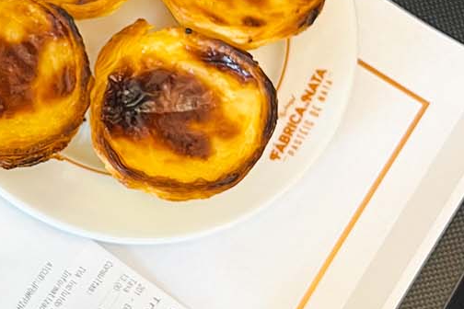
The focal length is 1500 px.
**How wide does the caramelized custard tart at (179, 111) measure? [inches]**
Approximately 2.6in

